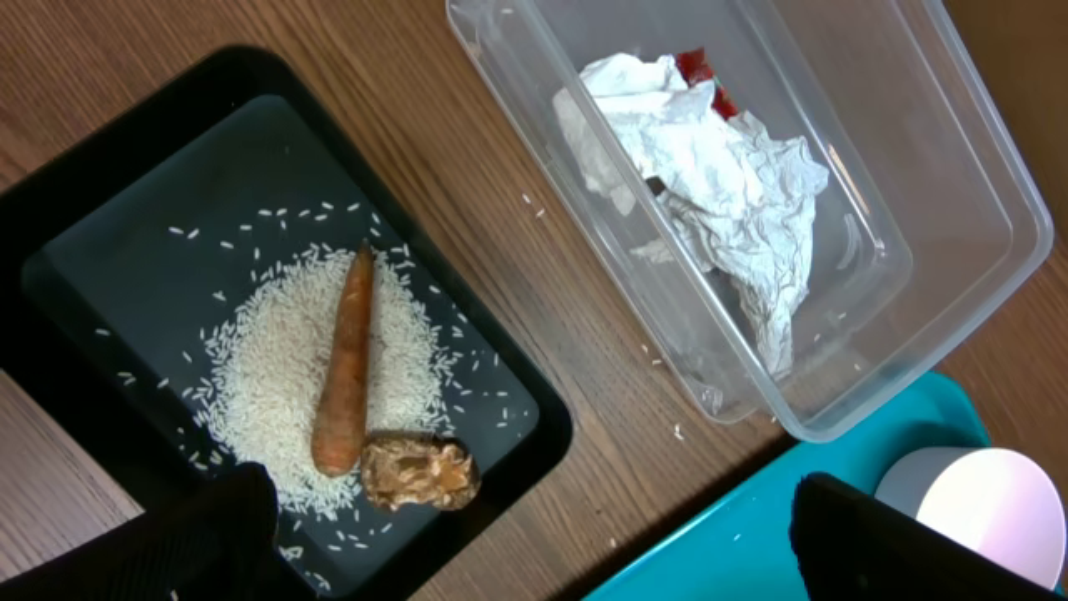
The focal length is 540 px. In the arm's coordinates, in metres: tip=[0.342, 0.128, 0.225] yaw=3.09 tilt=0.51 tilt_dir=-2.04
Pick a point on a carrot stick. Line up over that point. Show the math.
Carrot stick: at (342, 376)
Going straight down, the gripper lands at: (447, 363)
Gap right in the image ≈ -0.055 m
Gap up in the image ≈ -0.004 m
Image right, in the arm's axes = (cos(yaw), sin(yaw)) = (cos(3.09), sin(3.09)) = (-0.999, 0.052)
Image up, in the arm's axes = (-sin(yaw), cos(yaw)) = (-0.052, -0.999)
Move = gap right × image right + gap up × image up = -0.055 × (-0.999, 0.052) + (-0.004) × (-0.052, -0.999) = (0.055, 0.001) m
Goal = tip + move = (0.342, 0.128) + (0.055, 0.001) = (0.397, 0.129) m
Distance to move = √(0.055² + 0.001²) = 0.055 m
Lined up to begin with (within 0.02 m)? 0.055 ≥ 0.02, so no
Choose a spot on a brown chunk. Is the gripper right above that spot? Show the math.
Brown chunk: at (419, 473)
Going straight down, the gripper lands at: (447, 363)
Gap right in the image ≈ -0.015 m
Gap up in the image ≈ -0.058 m
Image right, in the arm's axes = (cos(yaw), sin(yaw)) = (cos(3.09), sin(3.09)) = (-0.999, 0.052)
Image up, in the arm's axes = (-sin(yaw), cos(yaw)) = (-0.052, -0.999)
Move = gap right × image right + gap up × image up = -0.015 × (-0.999, 0.052) + (-0.058) × (-0.052, -0.999) = (0.018, 0.057) m
Goal = tip + move = (0.342, 0.128) + (0.018, 0.057) = (0.360, 0.185) m
Distance to move = √(0.018² + 0.057²) = 0.060 m
Lined up (within 0.02 m)? 0.060 ≥ 0.02, so no
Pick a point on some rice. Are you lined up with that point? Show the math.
Rice: at (269, 384)
Going straight down, the gripper lands at: (447, 363)
Gap right in the image ≈ -0.097 m
Gap up in the image ≈ -0.011 m
Image right, in the arm's axes = (cos(yaw), sin(yaw)) = (cos(3.09), sin(3.09)) = (-0.999, 0.052)
Image up, in the arm's axes = (-sin(yaw), cos(yaw)) = (-0.052, -0.999)
Move = gap right × image right + gap up × image up = -0.097 × (-0.999, 0.052) + (-0.011) × (-0.052, -0.999) = (0.097, 0.006) m
Goal = tip + move = (0.342, 0.128) + (0.097, 0.006) = (0.439, 0.134) m
Distance to move = √(0.097² + 0.006²) = 0.097 m
Lined up (within 0.02 m)? 0.097 ≥ 0.02, so no
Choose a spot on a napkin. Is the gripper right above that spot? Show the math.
Napkin: at (718, 167)
Going straight down, the gripper lands at: (447, 363)
Gap right in the image ≈ 0.143 m
Gap up in the image ≈ 0.112 m
Image right, in the arm's axes = (cos(yaw), sin(yaw)) = (cos(3.09), sin(3.09)) = (-0.999, 0.052)
Image up, in the arm's axes = (-sin(yaw), cos(yaw)) = (-0.052, -0.999)
Move = gap right × image right + gap up × image up = 0.143 × (-0.999, 0.052) + 0.112 × (-0.052, -0.999) = (-0.149, -0.104) m
Goal = tip + move = (0.342, 0.128) + (-0.149, -0.104) = (0.193, 0.024) m
Distance to move = √((-0.149)² + (-0.104)²) = 0.182 m
Lined up (within 0.02 m)? 0.182 ≥ 0.02, so no
